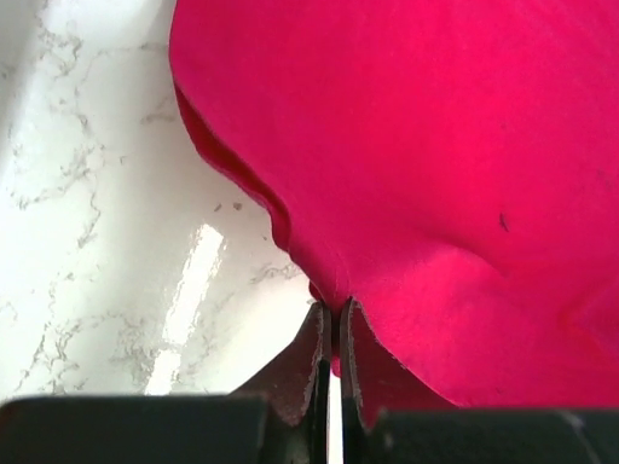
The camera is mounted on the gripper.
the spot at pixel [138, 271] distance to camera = 26.6 cm
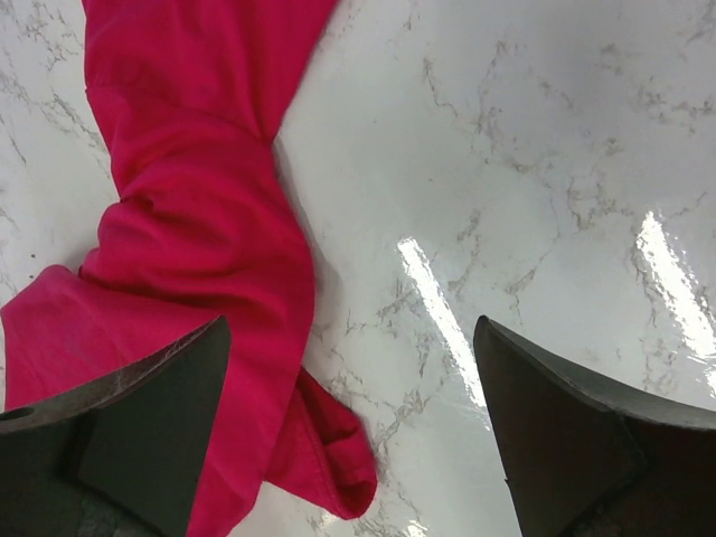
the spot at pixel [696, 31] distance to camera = 14.9 cm
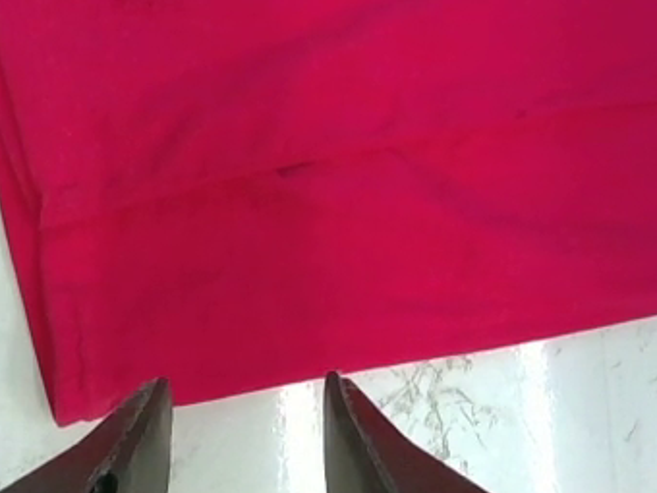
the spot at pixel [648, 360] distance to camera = 41.4 cm
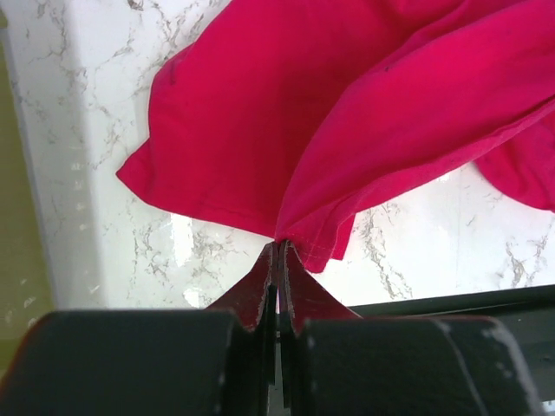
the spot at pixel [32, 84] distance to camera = 27.4 cm
